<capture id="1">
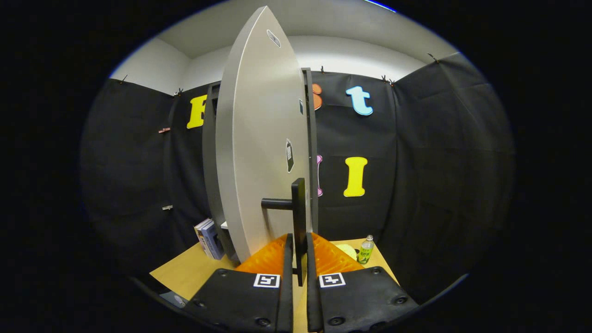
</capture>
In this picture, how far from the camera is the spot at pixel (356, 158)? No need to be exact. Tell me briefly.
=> It's 92 centimetres away.
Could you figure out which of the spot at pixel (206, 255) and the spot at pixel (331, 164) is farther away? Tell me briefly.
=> Looks like the spot at pixel (331, 164).
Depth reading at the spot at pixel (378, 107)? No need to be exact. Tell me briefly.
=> 86 centimetres, roughly.
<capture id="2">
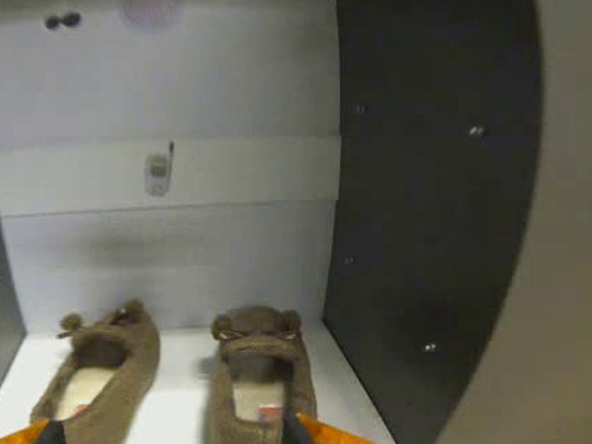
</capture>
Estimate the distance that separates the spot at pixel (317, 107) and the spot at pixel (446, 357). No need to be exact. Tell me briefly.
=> It's about 26 centimetres.
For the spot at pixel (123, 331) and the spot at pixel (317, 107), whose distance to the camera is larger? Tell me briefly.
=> The spot at pixel (317, 107).
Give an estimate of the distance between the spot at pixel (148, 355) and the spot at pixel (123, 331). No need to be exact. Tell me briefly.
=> Somewhere around 3 centimetres.
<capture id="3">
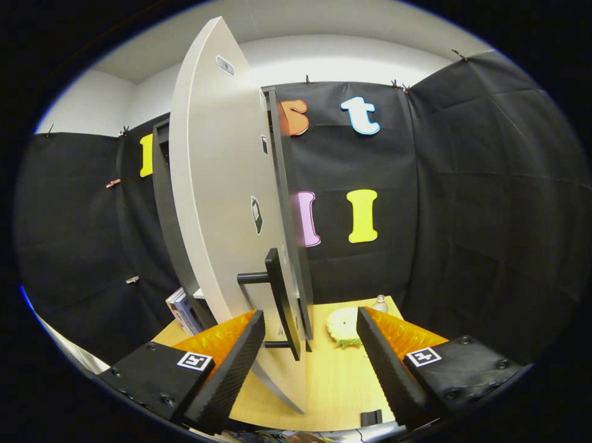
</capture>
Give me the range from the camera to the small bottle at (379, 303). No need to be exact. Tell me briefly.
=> 59 centimetres or so.
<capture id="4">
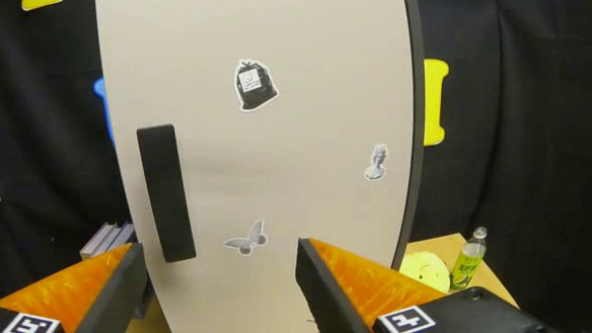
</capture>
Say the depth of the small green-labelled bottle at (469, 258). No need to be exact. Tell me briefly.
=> Depth: 66 centimetres.
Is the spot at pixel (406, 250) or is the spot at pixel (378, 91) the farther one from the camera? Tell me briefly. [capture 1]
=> I think the spot at pixel (378, 91).
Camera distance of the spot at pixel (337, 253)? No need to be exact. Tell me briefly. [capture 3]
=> I'd estimate 100 centimetres.
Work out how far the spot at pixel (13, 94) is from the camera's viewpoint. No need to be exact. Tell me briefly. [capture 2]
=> Estimated at 32 centimetres.
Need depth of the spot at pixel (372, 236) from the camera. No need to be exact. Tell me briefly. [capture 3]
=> About 97 centimetres from the camera.
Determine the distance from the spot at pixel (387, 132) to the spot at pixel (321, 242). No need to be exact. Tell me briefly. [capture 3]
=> Best guess: 73 centimetres.
